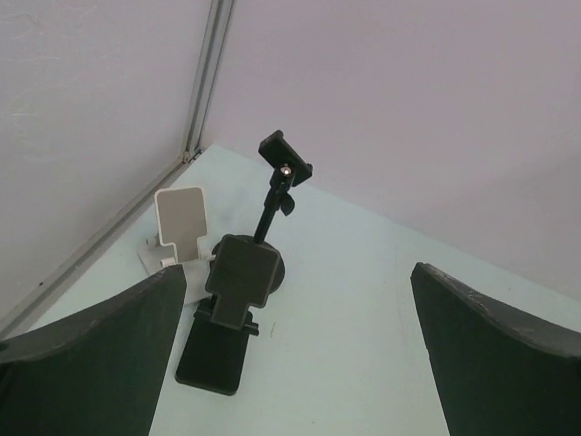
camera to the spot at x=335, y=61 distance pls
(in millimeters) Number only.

686

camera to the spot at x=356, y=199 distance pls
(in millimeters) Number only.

828

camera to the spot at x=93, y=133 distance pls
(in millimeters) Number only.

489

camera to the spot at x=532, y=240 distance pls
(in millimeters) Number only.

784

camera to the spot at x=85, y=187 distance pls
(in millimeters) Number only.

521

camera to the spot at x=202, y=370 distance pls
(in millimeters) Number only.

437

